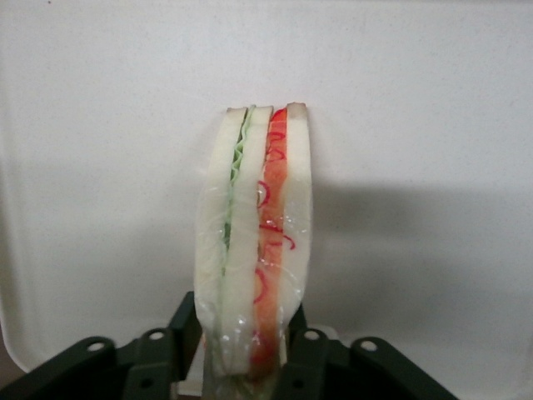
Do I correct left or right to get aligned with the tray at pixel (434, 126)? right
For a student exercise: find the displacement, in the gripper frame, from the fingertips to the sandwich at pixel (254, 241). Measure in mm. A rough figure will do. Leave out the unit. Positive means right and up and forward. [6, 42, -25]
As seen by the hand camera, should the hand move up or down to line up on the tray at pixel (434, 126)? up
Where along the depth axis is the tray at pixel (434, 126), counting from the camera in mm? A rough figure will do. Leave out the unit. 187
